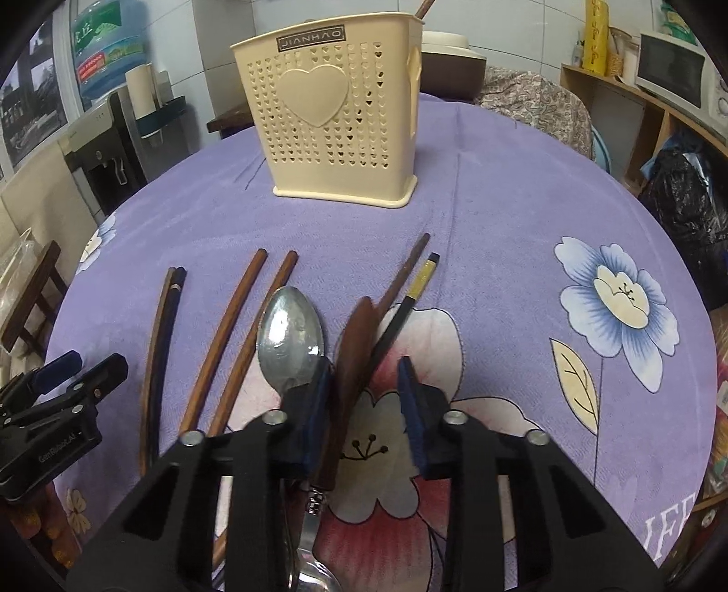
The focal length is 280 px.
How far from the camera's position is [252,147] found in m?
0.35

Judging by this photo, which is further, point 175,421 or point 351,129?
point 351,129

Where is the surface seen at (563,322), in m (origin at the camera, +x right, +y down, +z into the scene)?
(0.123, 0.017, 0.141)

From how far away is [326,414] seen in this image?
0.321 feet

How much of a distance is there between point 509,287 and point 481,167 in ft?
0.57

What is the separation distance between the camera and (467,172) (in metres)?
0.26

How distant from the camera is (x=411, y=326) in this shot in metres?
0.15

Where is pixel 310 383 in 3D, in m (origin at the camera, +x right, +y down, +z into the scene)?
(-0.020, 0.033, 0.099)

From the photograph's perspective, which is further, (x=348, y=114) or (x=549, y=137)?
(x=549, y=137)

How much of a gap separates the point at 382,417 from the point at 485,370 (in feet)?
0.19

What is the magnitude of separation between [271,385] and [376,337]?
0.195 ft

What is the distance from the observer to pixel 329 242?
0.650ft

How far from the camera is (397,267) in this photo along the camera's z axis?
0.18m

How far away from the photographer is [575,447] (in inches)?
3.69

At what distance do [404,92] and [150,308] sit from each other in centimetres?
23.9

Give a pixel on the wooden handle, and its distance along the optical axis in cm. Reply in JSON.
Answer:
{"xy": [352, 359], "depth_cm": 12.3}

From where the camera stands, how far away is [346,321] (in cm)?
15.4

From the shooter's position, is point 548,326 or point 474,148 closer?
point 548,326
